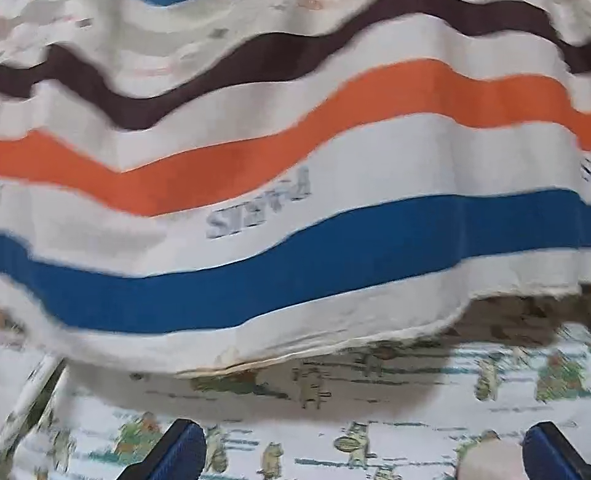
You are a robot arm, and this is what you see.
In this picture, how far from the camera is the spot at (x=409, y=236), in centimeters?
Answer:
Approx. 29.3 centimeters.
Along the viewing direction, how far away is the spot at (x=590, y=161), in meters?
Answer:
Approx. 0.406 meters.
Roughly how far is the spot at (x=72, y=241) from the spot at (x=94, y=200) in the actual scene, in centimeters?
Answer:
Approx. 5.5 centimeters.
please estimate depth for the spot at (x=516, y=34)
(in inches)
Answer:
Approx. 14.1 inches.
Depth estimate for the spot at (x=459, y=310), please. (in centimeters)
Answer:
Approx. 31.1 centimeters.
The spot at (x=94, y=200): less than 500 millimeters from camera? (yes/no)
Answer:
Yes.
